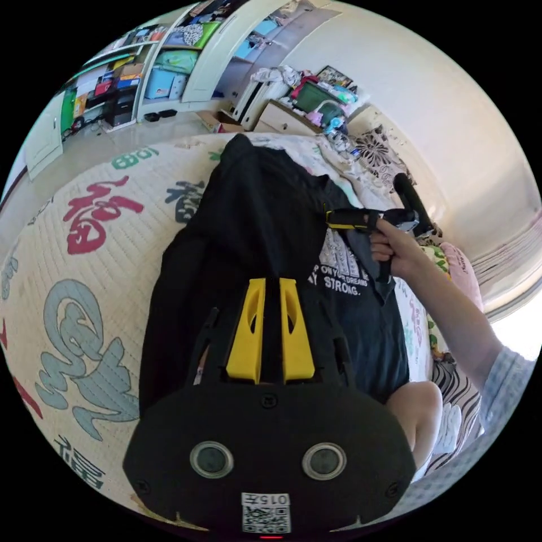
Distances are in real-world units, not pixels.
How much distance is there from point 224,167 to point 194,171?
95mm

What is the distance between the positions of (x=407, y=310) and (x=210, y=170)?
78.2cm

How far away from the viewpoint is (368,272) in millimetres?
367

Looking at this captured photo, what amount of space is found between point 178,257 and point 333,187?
20.53 inches

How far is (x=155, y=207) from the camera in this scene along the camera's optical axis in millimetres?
174

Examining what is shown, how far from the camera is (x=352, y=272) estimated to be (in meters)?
0.326

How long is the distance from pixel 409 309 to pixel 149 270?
810 mm

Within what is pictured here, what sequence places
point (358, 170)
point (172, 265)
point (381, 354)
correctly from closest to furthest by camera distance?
point (172, 265)
point (381, 354)
point (358, 170)

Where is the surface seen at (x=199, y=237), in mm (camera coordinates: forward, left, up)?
(170, 86, 45)

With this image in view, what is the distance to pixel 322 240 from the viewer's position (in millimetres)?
296

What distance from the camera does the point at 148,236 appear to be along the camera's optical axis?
0.158 metres

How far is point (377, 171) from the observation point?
3.494 ft

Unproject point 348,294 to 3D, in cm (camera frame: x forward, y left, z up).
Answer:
(29.0, -14.5, -3.7)

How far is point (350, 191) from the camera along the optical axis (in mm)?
600

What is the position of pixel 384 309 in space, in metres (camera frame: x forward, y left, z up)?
(0.364, -0.301, -0.091)

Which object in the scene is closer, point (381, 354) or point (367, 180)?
point (381, 354)

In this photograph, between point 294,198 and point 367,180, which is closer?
point 294,198

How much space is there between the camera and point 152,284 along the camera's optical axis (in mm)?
145

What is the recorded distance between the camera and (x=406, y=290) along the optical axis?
1.870ft

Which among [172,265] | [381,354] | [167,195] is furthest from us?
[381,354]

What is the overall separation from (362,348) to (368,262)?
220 millimetres

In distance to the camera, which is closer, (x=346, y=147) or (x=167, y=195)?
(x=167, y=195)

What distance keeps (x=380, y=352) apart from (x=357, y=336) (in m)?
0.107
